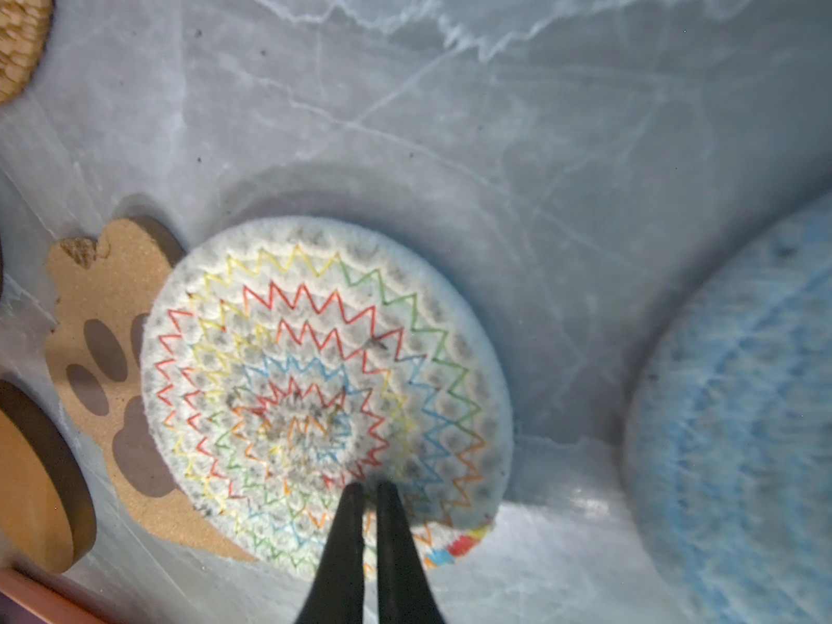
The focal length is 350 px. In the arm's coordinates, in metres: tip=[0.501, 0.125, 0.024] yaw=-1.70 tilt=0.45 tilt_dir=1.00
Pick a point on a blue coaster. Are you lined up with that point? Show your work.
Blue coaster: pixel (756, 460)
Spot straight below the gripper: (383, 479)
Gap right in the image ≈ 0.075 m
Gap up in the image ≈ 0.031 m
Image right, in the arm's axes = (cos(yaw), sin(yaw)) = (cos(-1.70), sin(-1.70)) = (-0.129, -0.992)
Image up, in the arm's axes = (-sin(yaw), cos(yaw)) = (0.992, -0.129)
Move = gap right × image right + gap up × image up = 0.075 × (-0.129, -0.992) + 0.031 × (0.992, -0.129) = (0.021, -0.078) m
Goal = tip + move = (0.501, 0.125) + (0.021, -0.078) = (0.522, 0.047) m
Length of the move = √(0.021² + (-0.078)²) = 0.081 m
Lined up (within 0.02 m)? 0.081 ≥ 0.02, so no
